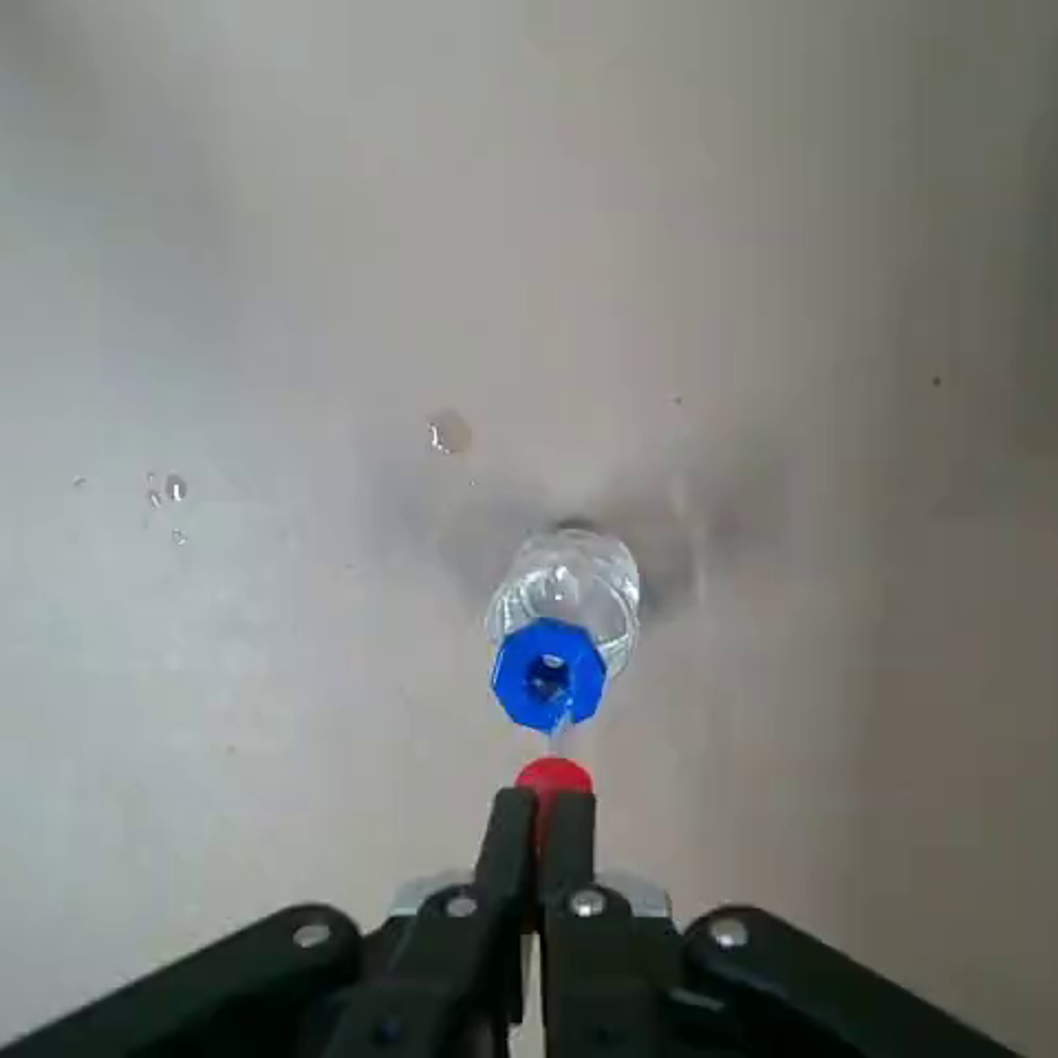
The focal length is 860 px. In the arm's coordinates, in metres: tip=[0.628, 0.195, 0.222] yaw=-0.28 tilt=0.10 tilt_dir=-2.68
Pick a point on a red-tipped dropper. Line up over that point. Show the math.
Red-tipped dropper: pixel (552, 779)
Going straight down, the gripper lands at: (597, 635)
Error right in the image ≈ 0.001 m
Error up in the image ≈ 0.009 m (measured in the arm's xy plane; from this camera angle, the point appears below the landing spot)
Image right, in the arm's axes = (cos(yaw), sin(yaw)) = (cos(-0.28), sin(-0.28)) = (0.961, -0.276)
Image up, in the arm's axes = (-sin(yaw), cos(yaw)) = (0.276, 0.961)
Move = error right × image right + error up × image up = 0.001 × (0.961, -0.276) + 0.009 × (0.276, 0.961) = (0.003, 0.008) m
Goal = tip + move = (0.628, 0.195) + (0.003, 0.008) = (0.631, 0.203) m
Length of the move = √(0.003² + 0.008²) = 0.009 m
Already lined up (within 0.02 m)? 0.009 < 0.02, so yes
